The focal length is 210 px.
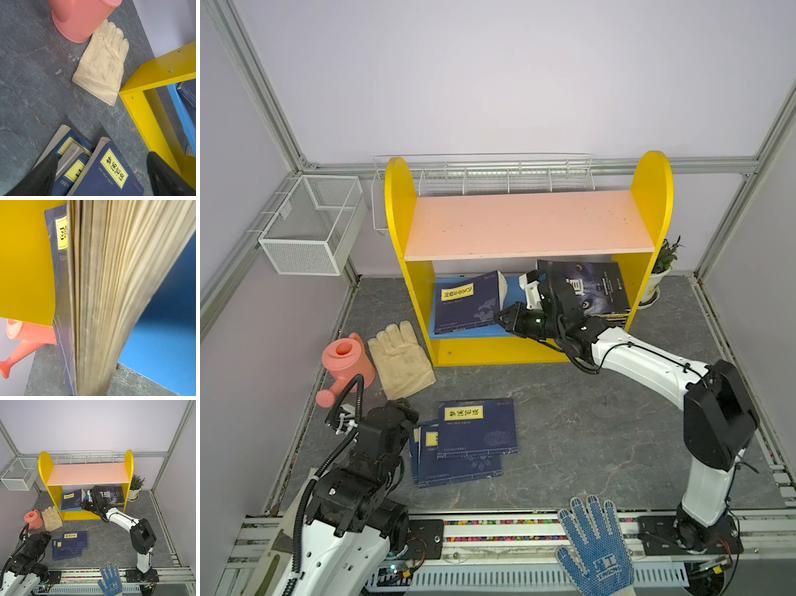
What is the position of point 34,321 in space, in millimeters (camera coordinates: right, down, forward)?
(-79, 26, 257)

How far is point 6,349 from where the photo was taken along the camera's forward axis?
593mm

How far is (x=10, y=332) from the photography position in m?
0.45

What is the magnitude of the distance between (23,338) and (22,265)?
0.829ft

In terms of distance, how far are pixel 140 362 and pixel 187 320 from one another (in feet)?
0.15

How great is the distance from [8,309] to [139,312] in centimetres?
19.6

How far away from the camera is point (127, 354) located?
0.17 metres

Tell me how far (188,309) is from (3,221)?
199 millimetres

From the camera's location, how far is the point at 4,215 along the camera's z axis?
0.716 ft

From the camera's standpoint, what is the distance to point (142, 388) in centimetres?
32.3

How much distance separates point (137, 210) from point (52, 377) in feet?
1.63

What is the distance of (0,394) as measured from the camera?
1.990 feet

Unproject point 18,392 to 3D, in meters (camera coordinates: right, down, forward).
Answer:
(-0.246, 0.270, 0.641)

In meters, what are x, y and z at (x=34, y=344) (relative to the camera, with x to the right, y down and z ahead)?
(-0.147, 0.099, 0.482)

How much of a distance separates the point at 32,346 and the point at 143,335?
37.3 centimetres

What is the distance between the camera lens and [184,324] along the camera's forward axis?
14.6 cm

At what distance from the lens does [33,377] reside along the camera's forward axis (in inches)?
22.48

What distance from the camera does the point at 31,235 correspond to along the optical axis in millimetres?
240
